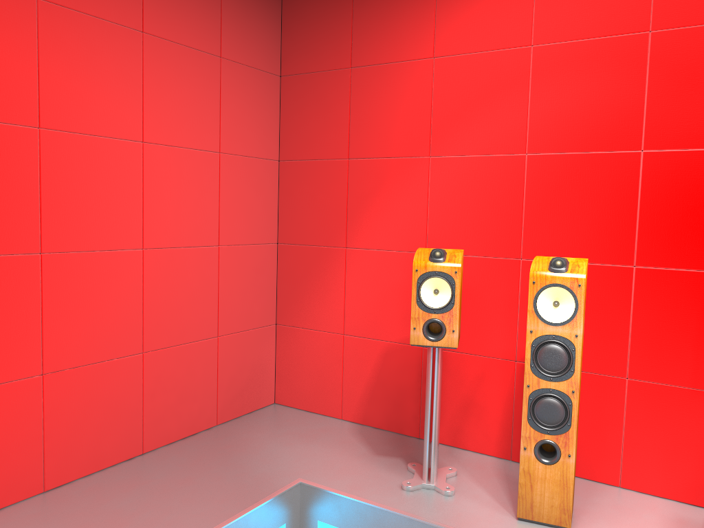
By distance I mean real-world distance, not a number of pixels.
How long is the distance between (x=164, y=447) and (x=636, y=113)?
8.90ft

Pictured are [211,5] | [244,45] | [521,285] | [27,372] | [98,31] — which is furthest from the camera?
[244,45]

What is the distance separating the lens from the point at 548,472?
2365 mm

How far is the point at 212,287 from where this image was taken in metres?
3.29

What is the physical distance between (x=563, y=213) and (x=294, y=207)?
1560 millimetres

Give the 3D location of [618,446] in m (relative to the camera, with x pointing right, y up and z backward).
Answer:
(1.20, -0.82, -2.74)

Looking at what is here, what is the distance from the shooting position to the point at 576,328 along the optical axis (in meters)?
2.29

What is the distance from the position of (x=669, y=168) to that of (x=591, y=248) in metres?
0.46

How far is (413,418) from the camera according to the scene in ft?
10.8

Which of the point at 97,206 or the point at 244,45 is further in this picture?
the point at 244,45

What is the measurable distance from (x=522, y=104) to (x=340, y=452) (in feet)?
6.29

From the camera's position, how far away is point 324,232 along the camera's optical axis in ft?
11.6

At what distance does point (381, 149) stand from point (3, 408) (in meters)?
2.13

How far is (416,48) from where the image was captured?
3161 mm

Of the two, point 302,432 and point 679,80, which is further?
point 302,432

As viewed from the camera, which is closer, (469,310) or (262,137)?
(469,310)

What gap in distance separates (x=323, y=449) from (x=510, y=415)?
3.12 ft

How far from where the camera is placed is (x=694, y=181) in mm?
2524

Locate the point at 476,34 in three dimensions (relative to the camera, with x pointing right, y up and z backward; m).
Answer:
(0.61, 1.12, -2.99)

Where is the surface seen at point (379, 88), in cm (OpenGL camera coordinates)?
(15, 95, -329)

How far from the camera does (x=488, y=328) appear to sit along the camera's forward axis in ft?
9.96

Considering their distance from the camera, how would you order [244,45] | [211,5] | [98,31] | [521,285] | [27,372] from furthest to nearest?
[244,45] > [211,5] > [521,285] > [98,31] > [27,372]

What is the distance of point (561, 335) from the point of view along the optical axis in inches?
91.1
